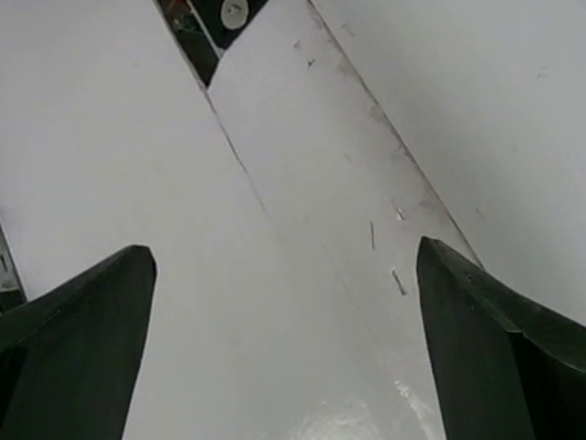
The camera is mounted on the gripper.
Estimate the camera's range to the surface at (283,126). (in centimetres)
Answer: 46.4
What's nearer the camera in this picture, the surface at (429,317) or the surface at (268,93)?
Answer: surface at (429,317)
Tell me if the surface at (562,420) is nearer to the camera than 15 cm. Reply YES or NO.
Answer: YES
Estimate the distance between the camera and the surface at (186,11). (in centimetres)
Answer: 52.6
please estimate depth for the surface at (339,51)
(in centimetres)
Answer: 42.9
